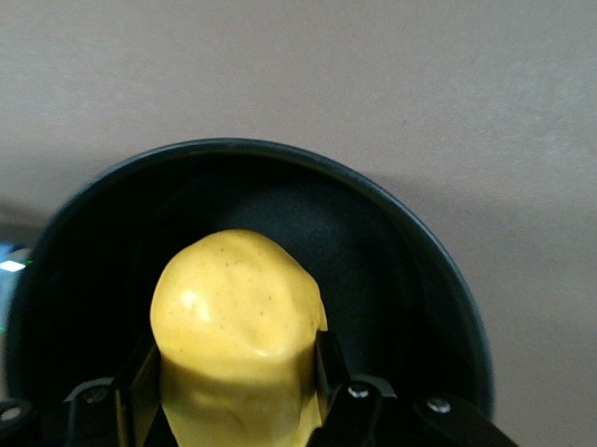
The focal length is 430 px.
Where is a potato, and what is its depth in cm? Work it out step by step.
Position in the image: (237, 340)
Edge pixels: (156, 345), (315, 345)
Apparent size = 315 − 156 = 159 px
Physical size ≈ 5.1 cm
Depth = focal length × physical size / apparent size = 430 × 5.1 / 159 = 13.8 cm
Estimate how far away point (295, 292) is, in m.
0.141
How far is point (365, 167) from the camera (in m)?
0.214
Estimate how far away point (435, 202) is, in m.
0.213
